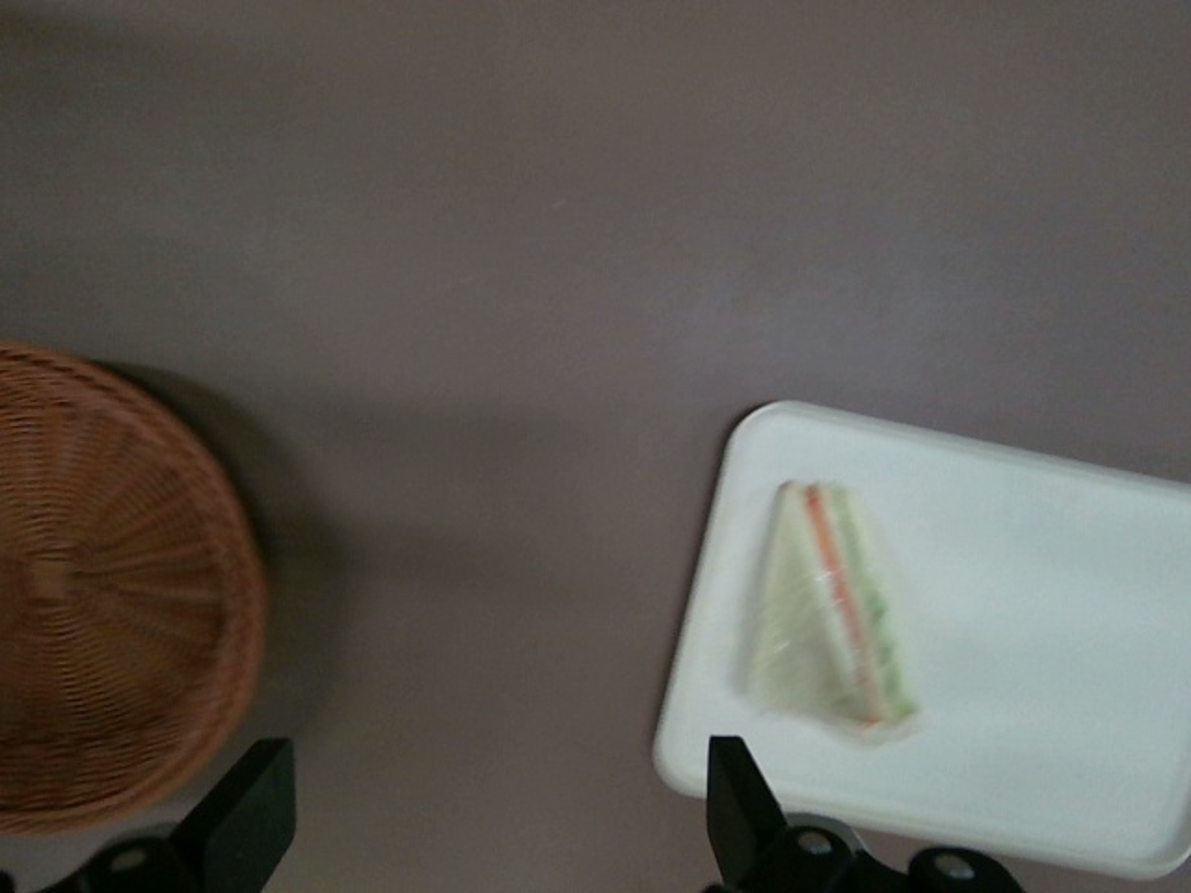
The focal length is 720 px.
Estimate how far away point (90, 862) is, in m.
0.094
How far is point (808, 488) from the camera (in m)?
0.460
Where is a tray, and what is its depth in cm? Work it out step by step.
Pixel: (1044, 568)
Endpoints: (915, 836), (990, 445)
Apparent size = √((990 - 915)² + (836 - 445)²) = 398 px
Real size ≈ 27.3 cm
Depth = focal length × real size / apparent size = 720 × 27.3 / 398 = 49.4 cm
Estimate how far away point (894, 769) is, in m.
0.487
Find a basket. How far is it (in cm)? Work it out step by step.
Pixel: (131, 562)
Endpoints: (133, 386), (133, 810)
Apparent size = 810 - 386 = 424 px
Real size ≈ 25.2 cm
Depth = focal length × real size / apparent size = 720 × 25.2 / 424 = 42.8 cm
